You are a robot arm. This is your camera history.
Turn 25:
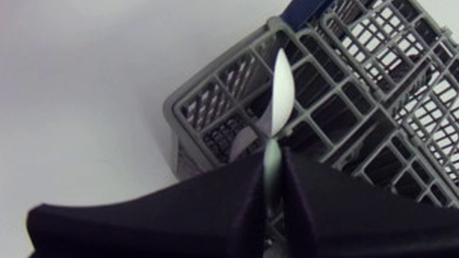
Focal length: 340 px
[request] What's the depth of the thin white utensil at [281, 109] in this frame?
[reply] 11.3 cm
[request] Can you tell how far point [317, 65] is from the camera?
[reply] 13.4 cm
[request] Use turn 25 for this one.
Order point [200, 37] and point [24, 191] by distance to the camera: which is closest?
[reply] point [24, 191]
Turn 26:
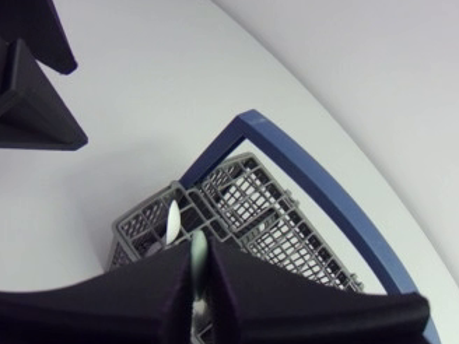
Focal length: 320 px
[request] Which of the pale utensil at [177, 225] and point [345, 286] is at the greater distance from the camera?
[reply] point [345, 286]
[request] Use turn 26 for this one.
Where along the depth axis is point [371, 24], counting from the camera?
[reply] 51.0 cm
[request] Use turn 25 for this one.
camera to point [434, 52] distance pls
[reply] 15.5 cm
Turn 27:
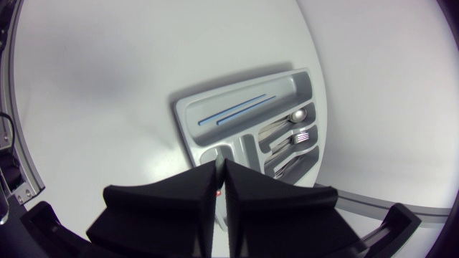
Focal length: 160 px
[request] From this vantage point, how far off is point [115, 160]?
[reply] 21.5 cm
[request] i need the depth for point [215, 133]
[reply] 30.0 cm
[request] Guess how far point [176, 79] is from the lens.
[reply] 26.5 cm
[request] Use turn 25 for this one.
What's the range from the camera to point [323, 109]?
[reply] 13.5 cm
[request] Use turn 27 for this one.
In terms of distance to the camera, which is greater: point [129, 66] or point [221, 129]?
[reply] point [221, 129]
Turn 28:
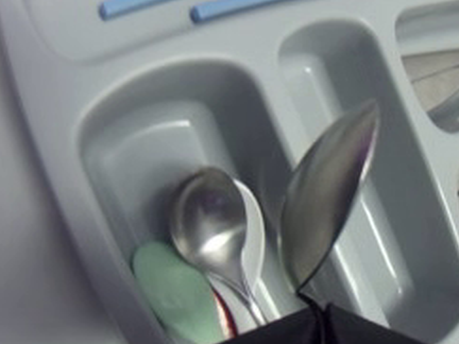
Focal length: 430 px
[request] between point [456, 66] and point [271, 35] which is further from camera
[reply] point [456, 66]
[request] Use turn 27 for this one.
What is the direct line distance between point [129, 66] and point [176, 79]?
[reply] 8.5 cm
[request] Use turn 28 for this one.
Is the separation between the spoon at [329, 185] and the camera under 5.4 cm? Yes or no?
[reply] no
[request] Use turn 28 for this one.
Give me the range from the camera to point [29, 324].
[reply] 12.8 cm
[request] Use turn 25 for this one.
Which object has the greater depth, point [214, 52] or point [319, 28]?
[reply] point [214, 52]
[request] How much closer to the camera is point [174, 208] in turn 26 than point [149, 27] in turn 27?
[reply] 3.9 cm
